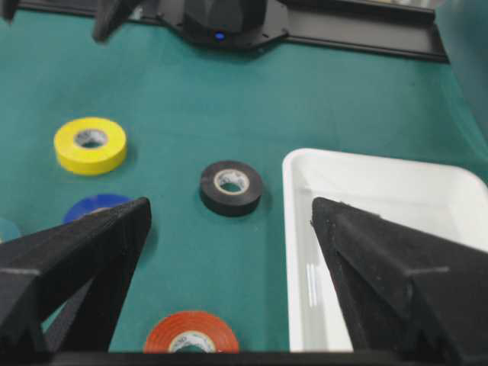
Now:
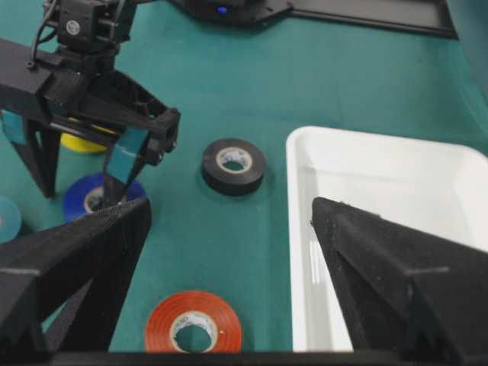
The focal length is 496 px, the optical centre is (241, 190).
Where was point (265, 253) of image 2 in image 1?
[263, 273]
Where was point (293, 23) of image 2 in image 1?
[288, 48]
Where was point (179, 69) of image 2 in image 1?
[177, 93]
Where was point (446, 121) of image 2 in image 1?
[439, 143]
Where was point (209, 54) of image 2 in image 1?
[207, 79]
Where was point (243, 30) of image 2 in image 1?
[240, 56]
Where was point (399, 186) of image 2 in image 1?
[395, 206]
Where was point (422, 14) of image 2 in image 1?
[413, 39]
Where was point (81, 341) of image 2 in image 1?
on the gripper
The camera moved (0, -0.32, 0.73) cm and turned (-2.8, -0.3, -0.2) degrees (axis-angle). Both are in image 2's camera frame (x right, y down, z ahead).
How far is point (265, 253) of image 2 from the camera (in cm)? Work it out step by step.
Match in image 1: (263, 273)
Lens distortion: small
Without the rotation = (263, 273) rotated by (2.8, 0.3, 0.2) degrees = (265, 248)
Disparity in y = 248 - 253 = -5 px, too small to triangulate
Depth by eye ≈ 44.5 cm
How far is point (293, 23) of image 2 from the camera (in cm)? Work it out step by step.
Match in image 1: (288, 48)
Lens distortion: small
Without the rotation = (288, 48) rotated by (2.8, 0.3, 0.2) degrees = (292, 21)
Disparity in y = 21 - 23 = -2 px, too small to triangulate
Depth by eye ≈ 73.1 cm
